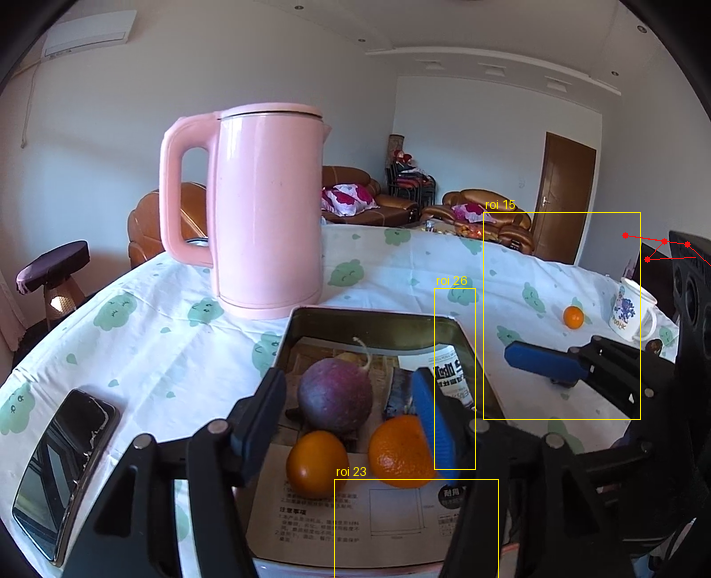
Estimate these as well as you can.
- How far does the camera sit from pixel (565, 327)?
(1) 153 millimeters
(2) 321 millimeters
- 2
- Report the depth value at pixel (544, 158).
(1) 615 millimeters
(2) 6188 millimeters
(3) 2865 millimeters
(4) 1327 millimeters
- 3
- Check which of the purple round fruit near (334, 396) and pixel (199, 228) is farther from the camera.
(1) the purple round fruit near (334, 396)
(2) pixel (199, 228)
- 2
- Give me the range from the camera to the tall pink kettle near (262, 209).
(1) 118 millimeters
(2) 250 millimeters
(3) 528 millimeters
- 2
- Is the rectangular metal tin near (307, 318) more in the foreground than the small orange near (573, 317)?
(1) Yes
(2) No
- 1
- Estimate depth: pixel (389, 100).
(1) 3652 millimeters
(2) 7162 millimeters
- 1
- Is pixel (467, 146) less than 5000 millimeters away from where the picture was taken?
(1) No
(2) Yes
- 2
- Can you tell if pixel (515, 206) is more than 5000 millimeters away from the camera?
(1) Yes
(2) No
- 2
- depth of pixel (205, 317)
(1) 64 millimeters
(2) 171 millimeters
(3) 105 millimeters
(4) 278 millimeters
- 4
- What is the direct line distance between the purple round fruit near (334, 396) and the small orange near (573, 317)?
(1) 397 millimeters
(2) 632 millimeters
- 1
